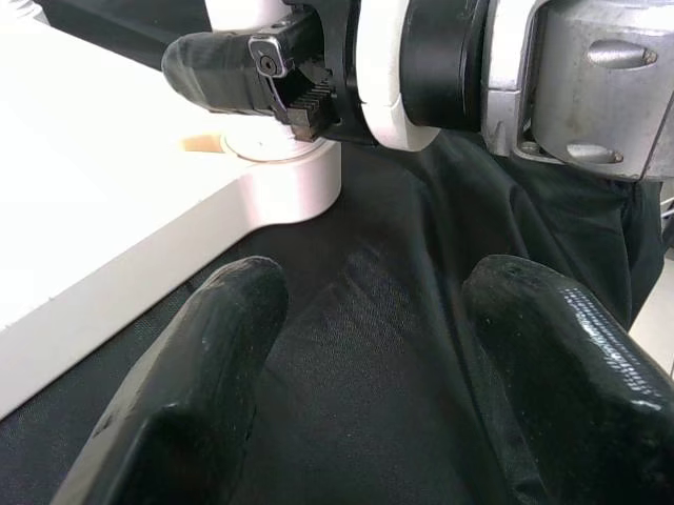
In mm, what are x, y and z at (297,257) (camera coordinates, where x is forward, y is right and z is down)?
(215, -21, 3)

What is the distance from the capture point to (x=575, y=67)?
3.74 inches

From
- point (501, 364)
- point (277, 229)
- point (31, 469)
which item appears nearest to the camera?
point (501, 364)

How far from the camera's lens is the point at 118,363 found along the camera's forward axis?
0.167m

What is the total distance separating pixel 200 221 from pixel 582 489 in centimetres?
16.1

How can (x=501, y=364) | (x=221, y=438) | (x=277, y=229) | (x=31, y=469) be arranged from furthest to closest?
1. (x=277, y=229)
2. (x=31, y=469)
3. (x=501, y=364)
4. (x=221, y=438)

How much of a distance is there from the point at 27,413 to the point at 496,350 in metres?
0.165

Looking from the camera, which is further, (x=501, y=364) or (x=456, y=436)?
(x=456, y=436)

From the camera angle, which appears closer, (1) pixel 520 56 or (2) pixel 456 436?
(1) pixel 520 56

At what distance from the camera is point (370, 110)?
0.127 meters

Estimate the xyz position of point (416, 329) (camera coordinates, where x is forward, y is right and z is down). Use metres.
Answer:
(0.183, 0.033, 0.033)

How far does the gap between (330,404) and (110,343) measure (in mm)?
92

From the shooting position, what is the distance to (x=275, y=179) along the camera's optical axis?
0.196 metres

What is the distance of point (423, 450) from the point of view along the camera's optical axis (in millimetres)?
151

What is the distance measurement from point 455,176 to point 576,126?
150 millimetres

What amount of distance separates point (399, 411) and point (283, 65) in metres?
0.126

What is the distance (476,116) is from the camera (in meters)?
0.116

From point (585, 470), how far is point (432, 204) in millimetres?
185

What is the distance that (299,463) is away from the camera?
151 mm

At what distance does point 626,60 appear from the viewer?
8.7cm

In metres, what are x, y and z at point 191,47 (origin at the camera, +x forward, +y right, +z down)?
(0.145, -0.051, -0.069)

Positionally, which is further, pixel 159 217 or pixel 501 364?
pixel 159 217

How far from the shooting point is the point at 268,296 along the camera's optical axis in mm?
89
